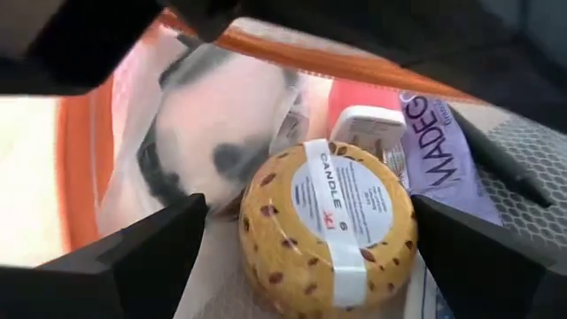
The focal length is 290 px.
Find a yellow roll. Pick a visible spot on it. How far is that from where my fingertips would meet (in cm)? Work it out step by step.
Where the fingertips would meet: pixel (309, 208), depth ≈ 10.9 cm
Yellow roll: pixel (288, 260), depth ≈ 8.2 cm
Forward = object depth - fingertip depth = 8.2 - 10.9 = -2.7 cm
Right of the fingertips ≈ -0.9 cm
Down from the fingertips ≈ 1.0 cm
Straight-line distance = sqrt(forward^2 + right^2 + down^2) = sqrt((-2.7)^2 + (-0.9)^2 + 1.0^2) = 3.0 cm
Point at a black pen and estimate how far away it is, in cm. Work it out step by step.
Position in the image: (491, 156)
Edge pixels: (489, 170), (505, 151)
Apparent size = sqrt((505 - 489)^2 + (170 - 151)^2) = 25 px
Real size ≈ 1.2 cm
Depth = focal length * real size / apparent size = 290 * 1.2 / 25 = 13.9 cm
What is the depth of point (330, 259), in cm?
8.0
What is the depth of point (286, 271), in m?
0.082
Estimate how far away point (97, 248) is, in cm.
6.3
